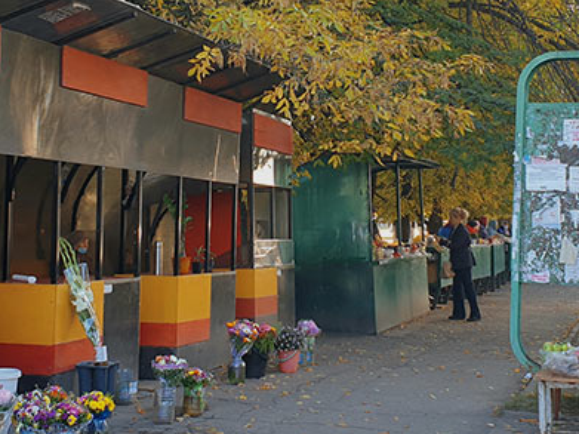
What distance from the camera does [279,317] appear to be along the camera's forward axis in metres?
13.8

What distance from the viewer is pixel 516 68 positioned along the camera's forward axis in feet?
46.3

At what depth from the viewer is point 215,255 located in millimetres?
13080

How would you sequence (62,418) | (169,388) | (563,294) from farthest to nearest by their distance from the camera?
1. (563,294)
2. (169,388)
3. (62,418)

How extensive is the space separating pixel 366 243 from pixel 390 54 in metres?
5.42

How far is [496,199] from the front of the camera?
1171 inches

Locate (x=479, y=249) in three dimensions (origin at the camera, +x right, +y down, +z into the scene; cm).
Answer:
(461, 80, 2420)

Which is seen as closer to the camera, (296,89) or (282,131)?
(296,89)

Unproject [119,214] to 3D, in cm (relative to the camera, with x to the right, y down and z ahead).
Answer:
(-228, -4, 1306)

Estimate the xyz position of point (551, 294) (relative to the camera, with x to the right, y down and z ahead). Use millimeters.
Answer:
(7308, 2153, 27770)

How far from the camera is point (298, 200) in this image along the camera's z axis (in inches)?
640

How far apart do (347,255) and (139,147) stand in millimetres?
6382

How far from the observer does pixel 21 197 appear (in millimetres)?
11755

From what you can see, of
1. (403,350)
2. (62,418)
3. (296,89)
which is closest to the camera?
(62,418)

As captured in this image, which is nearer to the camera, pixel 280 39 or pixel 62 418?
pixel 62 418

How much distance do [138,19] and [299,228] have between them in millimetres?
7955

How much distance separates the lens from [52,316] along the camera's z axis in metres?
8.67

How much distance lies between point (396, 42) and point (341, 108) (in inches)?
41.0

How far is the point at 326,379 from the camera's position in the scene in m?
11.3

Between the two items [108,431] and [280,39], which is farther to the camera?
[280,39]

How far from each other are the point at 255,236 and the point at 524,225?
4.82 m

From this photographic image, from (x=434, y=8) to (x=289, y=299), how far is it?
15.5 feet

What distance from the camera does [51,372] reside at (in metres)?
8.59
